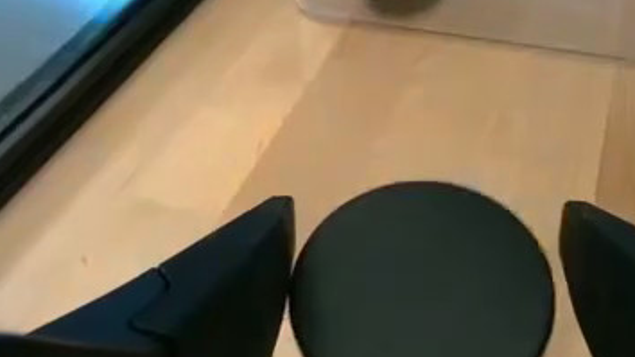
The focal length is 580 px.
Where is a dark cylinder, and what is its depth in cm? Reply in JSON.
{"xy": [420, 282], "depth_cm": 9.9}
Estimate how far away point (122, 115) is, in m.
0.292
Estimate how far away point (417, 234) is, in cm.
10.5
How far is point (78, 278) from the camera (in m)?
0.227
